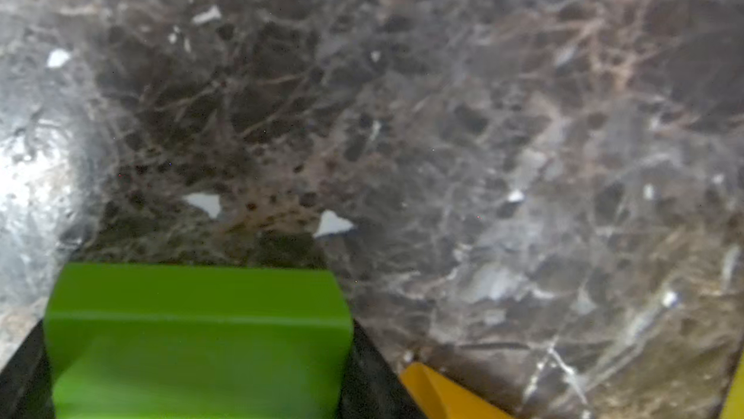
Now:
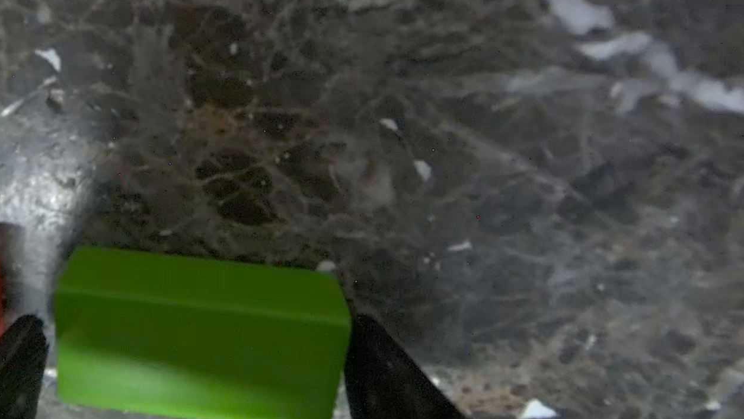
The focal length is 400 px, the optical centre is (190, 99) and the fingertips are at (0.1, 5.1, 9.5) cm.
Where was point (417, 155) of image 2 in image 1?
out of view
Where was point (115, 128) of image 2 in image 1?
out of view
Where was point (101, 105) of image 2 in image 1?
out of view
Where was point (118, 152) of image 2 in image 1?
out of view
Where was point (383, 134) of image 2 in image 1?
out of view
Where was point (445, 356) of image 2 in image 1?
[220, 164]
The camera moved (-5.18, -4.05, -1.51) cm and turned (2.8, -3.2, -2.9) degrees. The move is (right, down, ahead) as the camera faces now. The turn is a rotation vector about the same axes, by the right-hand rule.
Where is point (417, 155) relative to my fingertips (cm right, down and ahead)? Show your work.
In image 1: out of view, so can't triangulate
Depth ~ 8.3 cm
Right of the camera = (x - centre x) * depth / focal length = (417 - 190) * 8.3 / 400 = 4.7 cm
Down from the camera = (y - centre y) * depth / focal length = (155 - 99) * 8.3 / 400 = 1.2 cm
From the fingertips = (right, down, depth) - fingertips = (4.7, 1.2, 8.3) - (0.1, 5.1, 9.5) = (4.6, -3.9, -1.2) cm
If I closed now, would that point be between the fingertips? no
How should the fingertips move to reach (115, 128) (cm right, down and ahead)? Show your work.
In image 1: out of view, so can't triangulate
Depth ~ 8.7 cm
Right of the camera = (x - centre x) * depth / focal length = (115 - 190) * 8.7 / 400 = -1.6 cm
Down from the camera = (y - centre y) * depth / focal length = (128 - 99) * 8.7 / 400 = 0.6 cm
From the fingertips = (right, down, depth) - fingertips = (-1.6, 0.6, 8.7) - (0.1, 5.1, 9.5) = (-1.7, -4.5, -0.8) cm
If I closed now, would that point be between the fingertips? no
